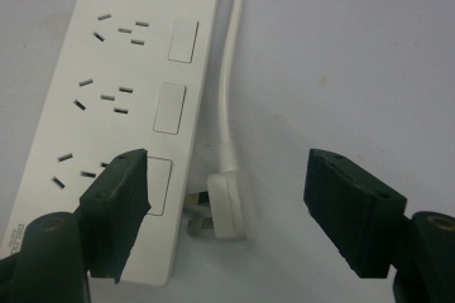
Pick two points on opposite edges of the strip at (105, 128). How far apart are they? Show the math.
Physical size ≈ 8.5 cm
Opposite edges: (41, 117), (191, 145)
Size in pixels = √((191 − 41)² + (145 − 117)²) = 153 px
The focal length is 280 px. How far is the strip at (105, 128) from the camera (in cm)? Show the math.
Depth = focal length × physical size ÷ size in pixels = 280 × 8.5 ÷ 153 = 15.6 cm
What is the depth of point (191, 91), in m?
0.16
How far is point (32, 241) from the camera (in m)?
0.06
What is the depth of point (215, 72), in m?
0.19
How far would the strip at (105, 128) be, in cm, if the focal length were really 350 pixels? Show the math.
Depth = focal length × physical size ÷ size in pixels = 350 × 8.5 ÷ 153 = 19.4 cm
